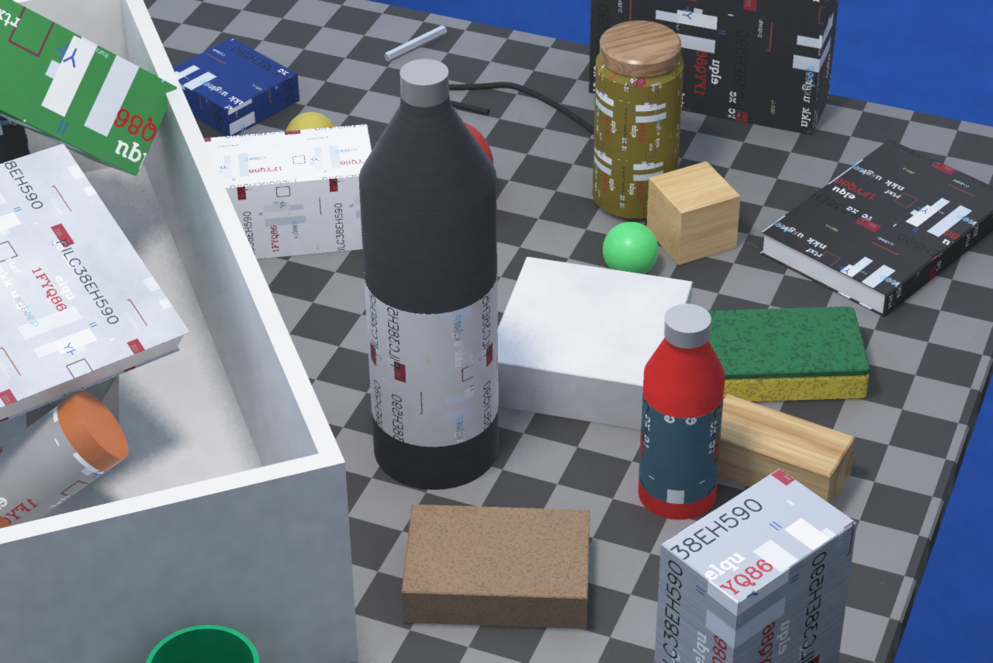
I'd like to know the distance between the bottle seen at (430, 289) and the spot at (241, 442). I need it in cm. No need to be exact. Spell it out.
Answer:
Twenty-three centimetres.
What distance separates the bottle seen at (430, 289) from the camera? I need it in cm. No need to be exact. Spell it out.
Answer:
One hundred forty-two centimetres.
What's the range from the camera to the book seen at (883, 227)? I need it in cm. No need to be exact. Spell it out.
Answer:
One hundred seventy-two centimetres.
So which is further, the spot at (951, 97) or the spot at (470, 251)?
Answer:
The spot at (951, 97).
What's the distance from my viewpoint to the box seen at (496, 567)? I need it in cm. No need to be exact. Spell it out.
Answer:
One hundred forty-three centimetres.
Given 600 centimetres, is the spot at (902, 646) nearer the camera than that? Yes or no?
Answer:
Yes.
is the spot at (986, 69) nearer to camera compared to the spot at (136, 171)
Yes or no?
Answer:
No.
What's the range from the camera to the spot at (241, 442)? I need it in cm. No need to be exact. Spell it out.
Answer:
One hundred fifty-six centimetres.
